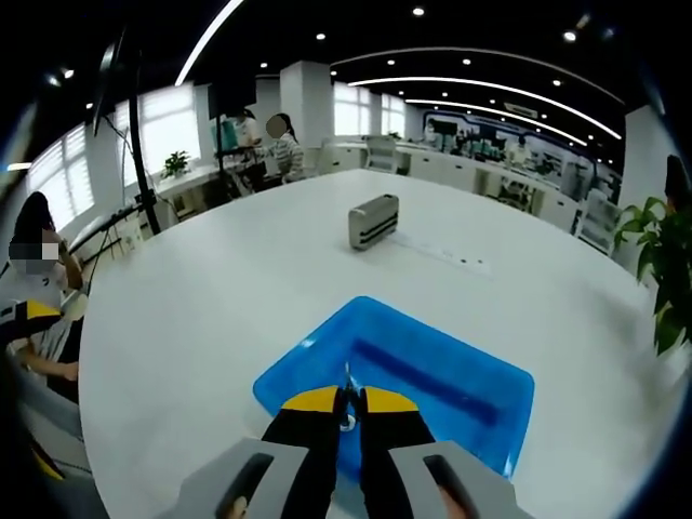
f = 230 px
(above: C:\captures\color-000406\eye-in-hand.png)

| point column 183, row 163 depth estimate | 209.5 cm |
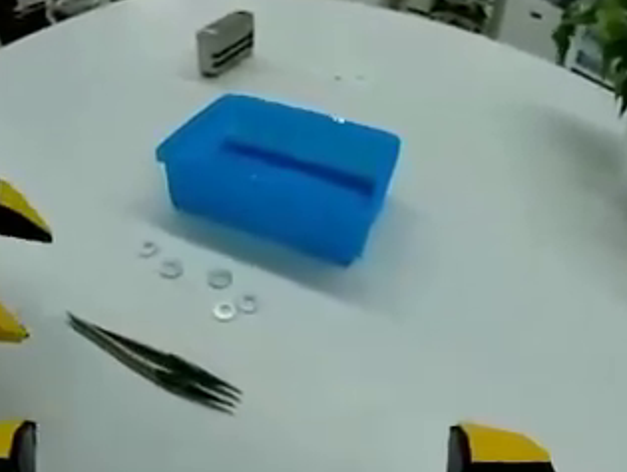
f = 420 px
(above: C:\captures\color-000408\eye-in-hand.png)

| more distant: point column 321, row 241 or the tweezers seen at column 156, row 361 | point column 321, row 241 |
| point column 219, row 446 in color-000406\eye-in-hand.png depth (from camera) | 12.3 cm |
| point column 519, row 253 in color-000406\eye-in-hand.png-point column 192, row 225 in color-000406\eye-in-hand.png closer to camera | point column 519, row 253 in color-000406\eye-in-hand.png |
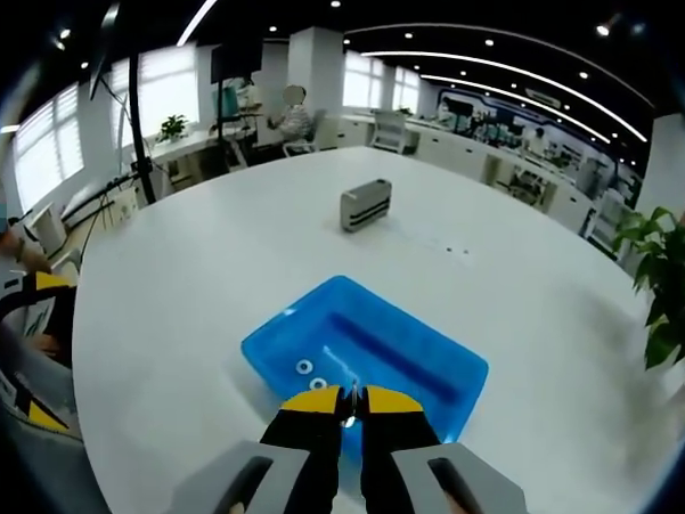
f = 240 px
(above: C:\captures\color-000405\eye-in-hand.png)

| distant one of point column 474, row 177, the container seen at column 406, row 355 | point column 474, row 177 |
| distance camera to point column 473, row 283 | 31.4 cm |
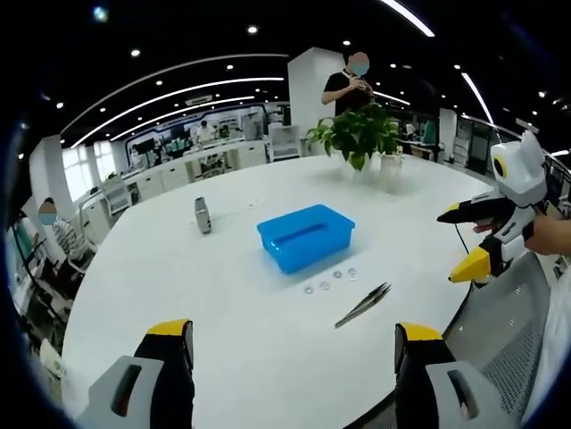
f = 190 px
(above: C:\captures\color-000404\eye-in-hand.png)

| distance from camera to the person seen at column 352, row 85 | 113.1 cm |
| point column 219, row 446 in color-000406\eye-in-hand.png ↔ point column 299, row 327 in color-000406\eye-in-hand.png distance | 14.8 cm |
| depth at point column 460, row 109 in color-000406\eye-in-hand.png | 450.4 cm |
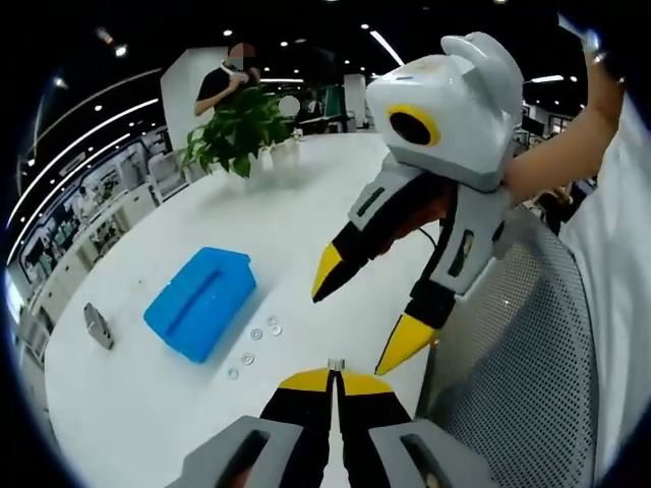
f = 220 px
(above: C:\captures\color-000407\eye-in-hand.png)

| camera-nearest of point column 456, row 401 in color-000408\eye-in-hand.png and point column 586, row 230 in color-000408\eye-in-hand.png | point column 456, row 401 in color-000408\eye-in-hand.png |
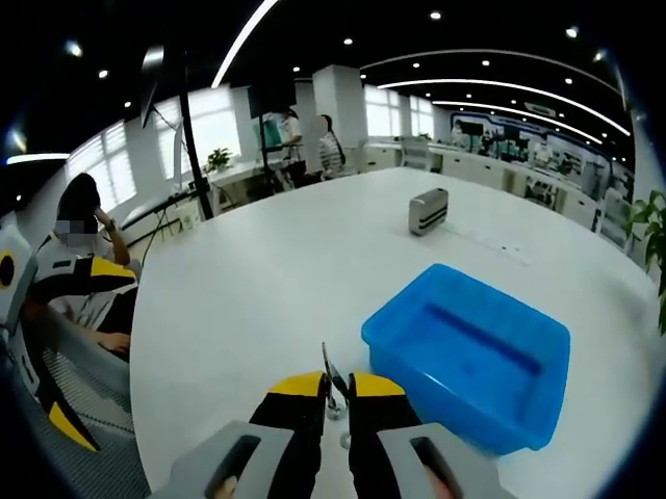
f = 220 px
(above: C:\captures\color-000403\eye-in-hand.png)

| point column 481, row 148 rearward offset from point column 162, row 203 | 336.7 cm |
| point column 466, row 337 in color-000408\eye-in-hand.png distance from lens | 26.9 cm |
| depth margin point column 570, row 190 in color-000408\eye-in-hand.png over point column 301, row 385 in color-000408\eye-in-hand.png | 20.0 cm |
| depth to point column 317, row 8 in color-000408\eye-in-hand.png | 86.9 cm |
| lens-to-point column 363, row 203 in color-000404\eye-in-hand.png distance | 55.7 cm |
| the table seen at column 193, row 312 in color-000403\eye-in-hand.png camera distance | 25.2 cm |
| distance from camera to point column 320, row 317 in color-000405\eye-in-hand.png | 23.4 cm |
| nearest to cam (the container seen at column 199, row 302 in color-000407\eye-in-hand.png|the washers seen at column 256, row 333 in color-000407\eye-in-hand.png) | the washers |
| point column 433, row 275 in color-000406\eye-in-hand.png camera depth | 31.1 cm |
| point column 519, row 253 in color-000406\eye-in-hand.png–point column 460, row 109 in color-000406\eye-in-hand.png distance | 672.8 cm |
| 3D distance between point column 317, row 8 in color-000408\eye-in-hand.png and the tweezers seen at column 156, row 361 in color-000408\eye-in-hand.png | 88.2 cm |
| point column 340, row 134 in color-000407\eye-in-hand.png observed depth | 136.5 cm |
